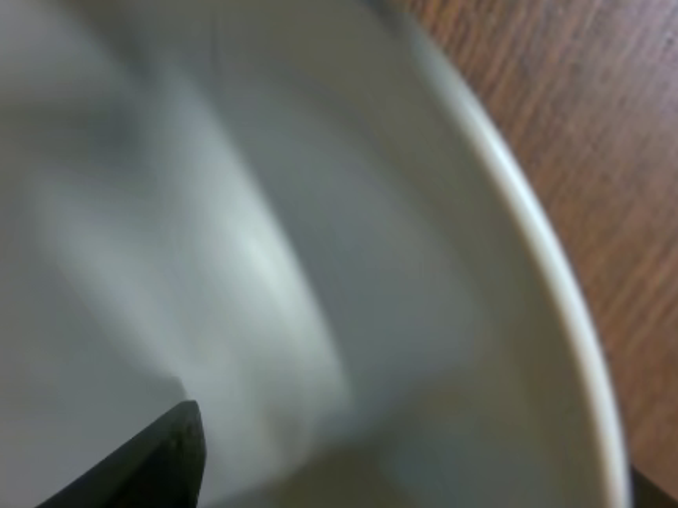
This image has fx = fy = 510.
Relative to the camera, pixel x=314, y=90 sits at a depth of 87 millimetres.
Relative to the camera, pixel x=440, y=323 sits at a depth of 98 millimetres.
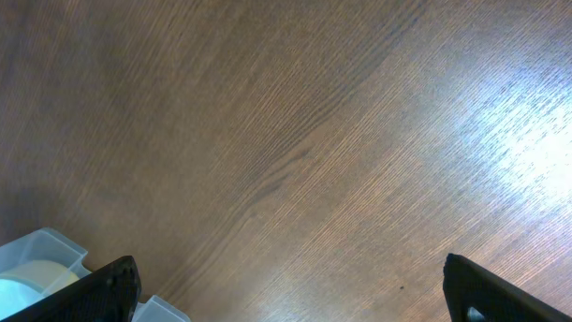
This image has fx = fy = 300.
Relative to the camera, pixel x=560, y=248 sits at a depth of 318 millimetres.
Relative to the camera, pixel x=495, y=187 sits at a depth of 307 millimetres.
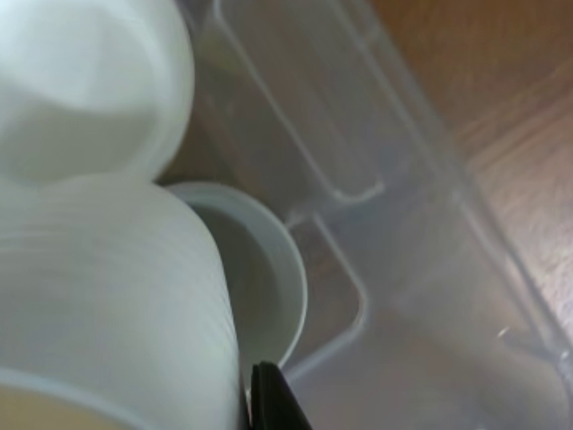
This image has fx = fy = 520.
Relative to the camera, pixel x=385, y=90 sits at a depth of 286 millimetres.
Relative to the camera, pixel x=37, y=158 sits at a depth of 228 millimetres.
